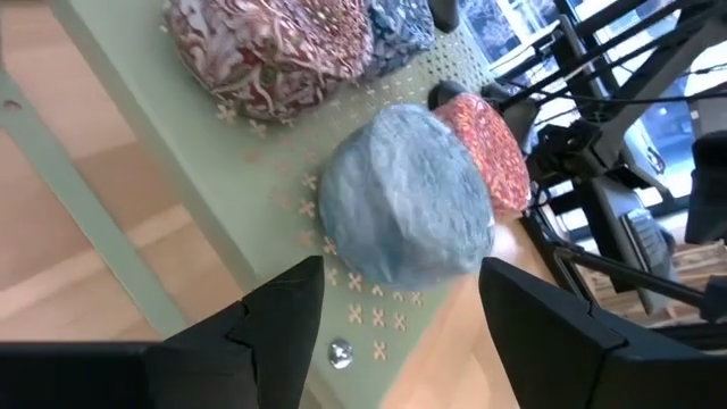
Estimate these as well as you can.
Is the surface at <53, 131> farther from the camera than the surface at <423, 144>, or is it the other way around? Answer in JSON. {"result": "surface at <53, 131>"}
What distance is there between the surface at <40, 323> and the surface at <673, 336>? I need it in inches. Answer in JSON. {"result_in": 31.4}
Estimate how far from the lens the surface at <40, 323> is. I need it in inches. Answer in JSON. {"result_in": 6.7}
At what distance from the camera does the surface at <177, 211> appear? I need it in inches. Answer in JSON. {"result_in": 9.2}
